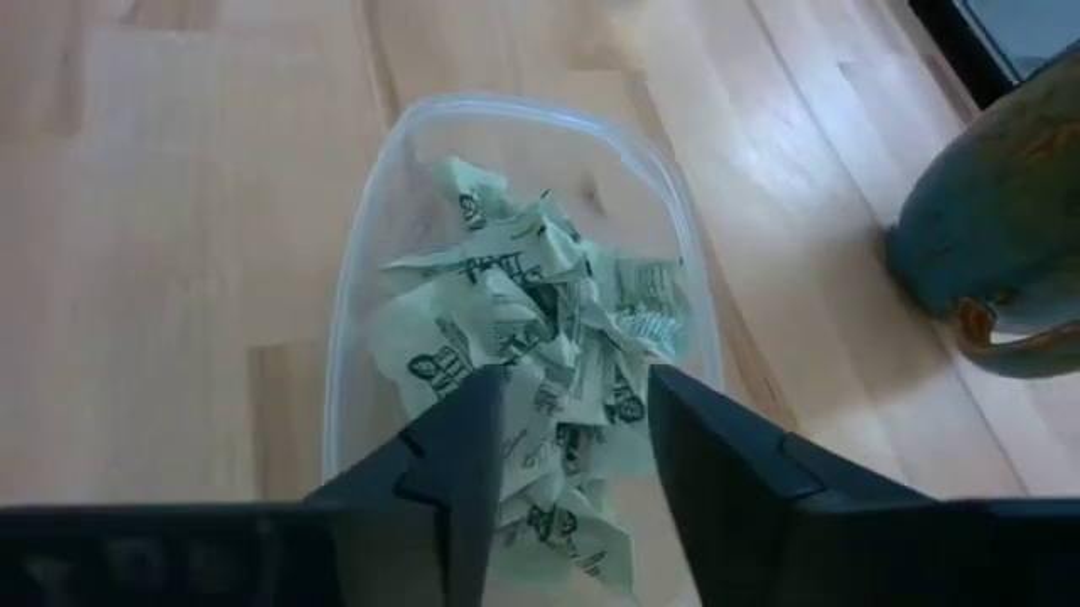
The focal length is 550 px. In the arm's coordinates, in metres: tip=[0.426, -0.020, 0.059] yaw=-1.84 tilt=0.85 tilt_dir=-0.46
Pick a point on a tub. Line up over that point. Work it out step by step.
Tub: at (363, 253)
Spot straight below the gripper: (544, 441)
Gap right in the picture: about -0.056 m
Gap up in the picture: about 0.064 m
Picture right, in the arm's axes = (cos(yaw), sin(yaw)) = (cos(-1.84), sin(-1.84)) = (-0.266, -0.964)
Picture up, in the arm's axes = (-sin(yaw), cos(yaw)) = (0.964, -0.266)
Move = gap right * picture right + gap up * picture up = -0.056 * (-0.266, -0.964) + 0.064 * (0.964, -0.266) = (0.077, 0.037) m
Target = tip + move = (0.426, -0.020) + (0.077, 0.037) = (0.503, 0.017) m
Length of the move = sqrt(0.077^2 + 0.037^2) = 0.085 m
Already lined up (within 0.02 m)? 0.085 >= 0.02, so no
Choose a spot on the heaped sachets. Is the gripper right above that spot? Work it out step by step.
Heaped sachets: at (532, 344)
Spot straight below the gripper: (544, 441)
Gap right in the picture: about -0.006 m
Gap up in the picture: about 0.022 m
Picture right, in the arm's axes = (cos(yaw), sin(yaw)) = (cos(-1.84), sin(-1.84)) = (-0.266, -0.964)
Picture up, in the arm's axes = (-sin(yaw), cos(yaw)) = (0.964, -0.266)
Move = gap right * picture right + gap up * picture up = -0.006 * (-0.266, -0.964) + 0.022 * (0.964, -0.266) = (0.023, 0.000) m
Target = tip + move = (0.426, -0.020) + (0.023, 0.000) = (0.449, -0.020) m
Length of the move = sqrt(0.023^2 + 0.000^2) = 0.023 m
Lined up (within 0.02 m)? 0.023 >= 0.02, so no
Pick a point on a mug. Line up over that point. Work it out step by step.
Mug: at (996, 221)
Spot straight below the gripper: (544, 441)
Gap right in the picture: about 0.161 m
Gap up in the picture: about 0.081 m
Picture right, in the arm's axes = (cos(yaw), sin(yaw)) = (cos(-1.84), sin(-1.84)) = (-0.266, -0.964)
Picture up, in the arm's axes = (-sin(yaw), cos(yaw)) = (0.964, -0.266)
Move = gap right * picture right + gap up * picture up = 0.161 * (-0.266, -0.964) + 0.081 * (0.964, -0.266) = (0.035, -0.177) m
Target = tip + move = (0.426, -0.020) + (0.035, -0.177) = (0.461, -0.197) m
Length of the move = sqrt(0.035^2 + (-0.177)^2) = 0.180 m
Already lined up (within 0.02 m)? 0.180 >= 0.02, so no
